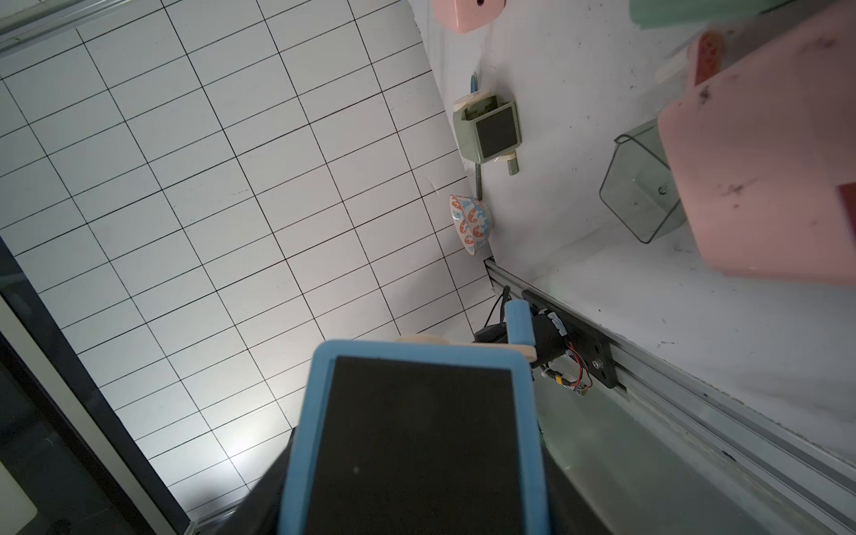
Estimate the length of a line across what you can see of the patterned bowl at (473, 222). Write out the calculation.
Real span ~ 9.3 cm
Edges: (465, 196), (480, 248)
Span in pixels = sqrt((480 - 465)**2 + (248 - 196)**2) = 54 px
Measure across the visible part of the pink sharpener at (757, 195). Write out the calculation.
Real span ~ 7.6 cm
Edges: (757, 47), (757, 277)
Span in pixels = 277 - 47 = 230 px
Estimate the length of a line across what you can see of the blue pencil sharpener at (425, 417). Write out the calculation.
Real span ~ 5.4 cm
Edges: (300, 418), (535, 417)
Span in pixels = sqrt((535 - 300)**2 + (418 - 417)**2) = 235 px
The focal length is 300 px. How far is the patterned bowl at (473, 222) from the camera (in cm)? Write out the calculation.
Distance = focal length * real span / span in pixels = 300 * 9.3 / 54 = 51.7 cm
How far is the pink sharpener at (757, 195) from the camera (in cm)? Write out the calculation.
Distance = focal length * real span / span in pixels = 300 * 7.6 / 230 = 9.9 cm
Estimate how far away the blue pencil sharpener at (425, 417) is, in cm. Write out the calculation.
Distance = focal length * real span / span in pixels = 300 * 5.4 / 235 = 6.9 cm
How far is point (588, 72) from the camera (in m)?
0.22
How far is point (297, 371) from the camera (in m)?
0.72
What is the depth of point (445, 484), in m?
0.06
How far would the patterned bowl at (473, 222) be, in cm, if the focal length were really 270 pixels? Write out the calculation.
Distance = focal length * real span / span in pixels = 270 * 9.3 / 54 = 46.5 cm
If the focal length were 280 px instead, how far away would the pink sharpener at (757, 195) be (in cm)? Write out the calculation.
Distance = focal length * real span / span in pixels = 280 * 7.6 / 230 = 9.3 cm
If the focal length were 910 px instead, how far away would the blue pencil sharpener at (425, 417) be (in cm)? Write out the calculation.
Distance = focal length * real span / span in pixels = 910 * 5.4 / 235 = 20.9 cm
